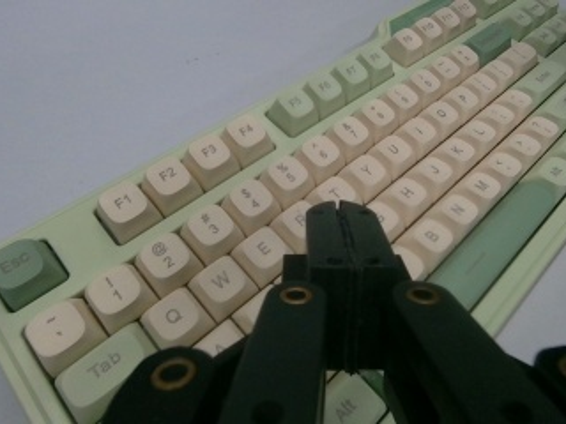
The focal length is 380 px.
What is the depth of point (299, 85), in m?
0.187
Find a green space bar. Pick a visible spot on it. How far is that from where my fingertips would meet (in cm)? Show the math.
Where the fingertips would meet: at (332, 234), depth ≈ 11.2 cm
Green space bar: at (473, 267), depth ≈ 14.3 cm
Forward = object depth - fingertip depth = 14.3 - 11.2 = 3.1 cm
Right of the fingertips ≈ 5.6 cm
Down from the fingertips ≈ 1.4 cm
Straight-line distance = √(forward² + right² + down²) = √(3.1² + 5.6² + 1.4²) = 6.6 cm
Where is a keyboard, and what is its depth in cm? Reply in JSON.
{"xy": [469, 126], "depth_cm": 18.8}
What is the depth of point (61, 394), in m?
0.113
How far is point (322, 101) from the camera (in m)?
0.182
